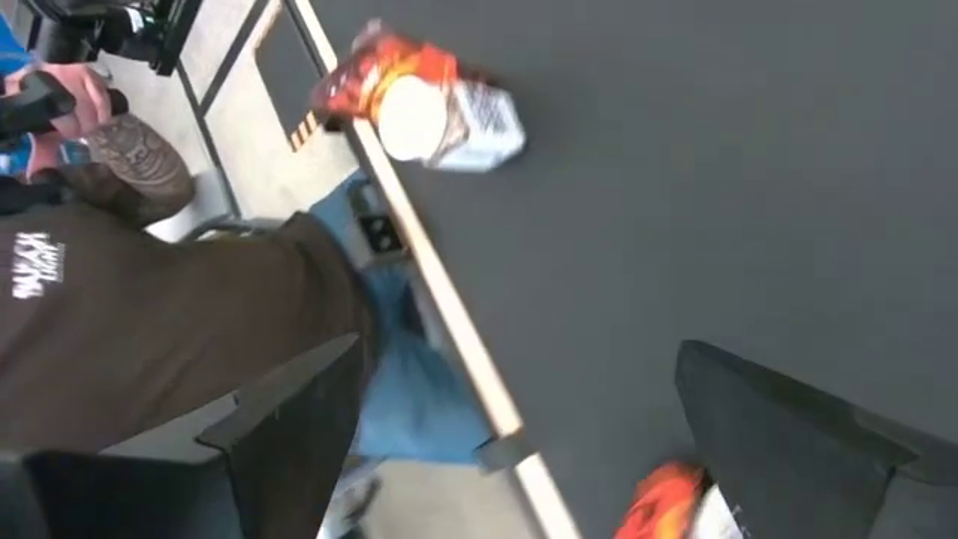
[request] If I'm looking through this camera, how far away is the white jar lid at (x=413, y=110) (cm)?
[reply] 29.4 cm.
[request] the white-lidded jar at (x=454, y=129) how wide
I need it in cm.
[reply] 5.4 cm.
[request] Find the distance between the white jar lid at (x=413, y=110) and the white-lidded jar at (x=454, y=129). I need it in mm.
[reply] 27 mm.
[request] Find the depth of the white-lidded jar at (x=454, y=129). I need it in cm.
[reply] 30.0 cm.
